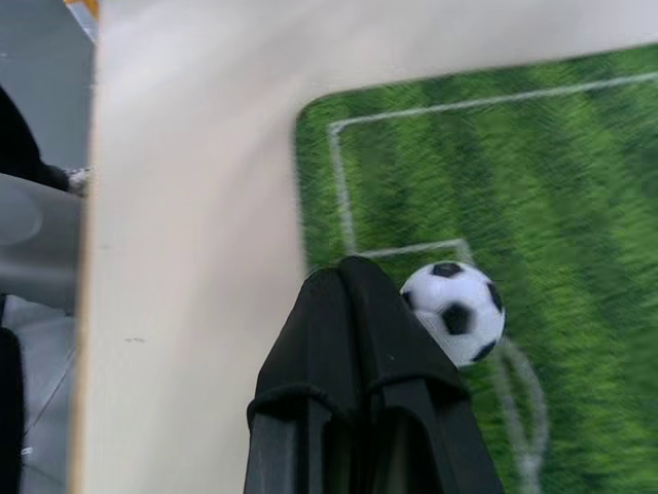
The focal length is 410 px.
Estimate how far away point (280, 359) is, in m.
0.065
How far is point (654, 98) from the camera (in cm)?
11.6
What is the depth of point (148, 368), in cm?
10.0
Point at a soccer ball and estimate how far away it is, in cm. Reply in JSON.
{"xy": [453, 297], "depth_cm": 8.0}
